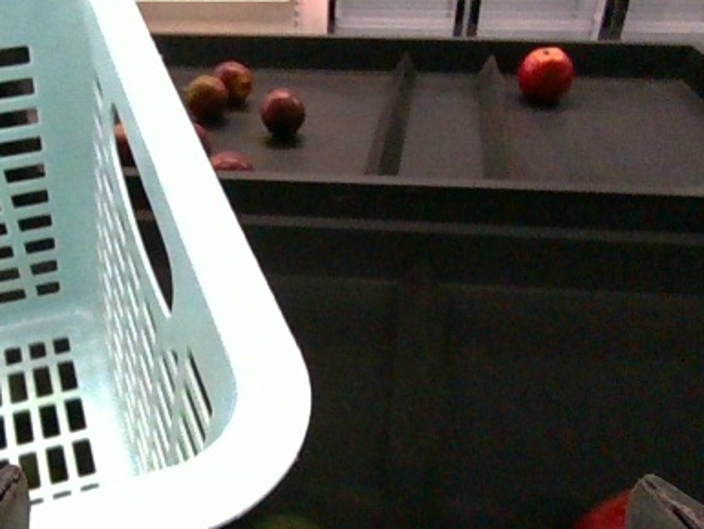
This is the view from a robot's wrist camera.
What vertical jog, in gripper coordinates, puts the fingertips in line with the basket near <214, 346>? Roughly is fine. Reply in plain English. Shift 3 centimeters down.
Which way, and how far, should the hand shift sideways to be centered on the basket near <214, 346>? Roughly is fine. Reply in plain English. 2 centimeters to the left.
